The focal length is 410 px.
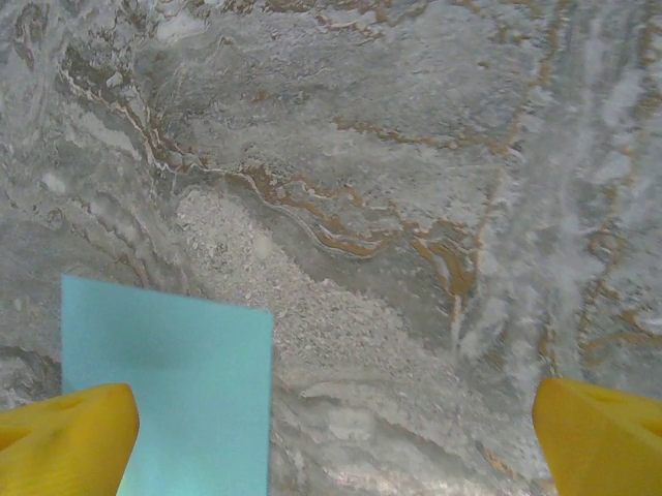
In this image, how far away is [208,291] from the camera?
22.2cm

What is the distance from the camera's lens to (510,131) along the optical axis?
5.68 inches

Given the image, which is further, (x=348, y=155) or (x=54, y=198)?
(x=54, y=198)

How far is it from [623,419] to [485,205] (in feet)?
0.303

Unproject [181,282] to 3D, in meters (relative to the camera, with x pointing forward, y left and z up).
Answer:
(0.232, 0.087, -0.020)

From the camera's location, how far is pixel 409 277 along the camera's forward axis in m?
0.165

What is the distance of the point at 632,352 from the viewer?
5.07 inches

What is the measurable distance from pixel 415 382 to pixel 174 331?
146 millimetres

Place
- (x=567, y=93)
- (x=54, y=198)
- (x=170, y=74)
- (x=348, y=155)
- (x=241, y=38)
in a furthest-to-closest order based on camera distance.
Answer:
(x=54, y=198) → (x=170, y=74) → (x=241, y=38) → (x=348, y=155) → (x=567, y=93)

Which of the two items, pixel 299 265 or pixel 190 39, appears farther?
pixel 190 39

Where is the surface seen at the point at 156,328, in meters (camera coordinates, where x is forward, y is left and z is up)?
(0.244, 0.107, -0.048)

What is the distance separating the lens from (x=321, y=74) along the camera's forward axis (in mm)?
182

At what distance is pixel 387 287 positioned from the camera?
0.558ft

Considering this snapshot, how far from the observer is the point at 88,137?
0.272 meters

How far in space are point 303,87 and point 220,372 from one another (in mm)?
154

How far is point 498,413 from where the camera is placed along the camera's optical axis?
150mm

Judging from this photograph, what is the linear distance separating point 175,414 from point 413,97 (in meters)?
0.218
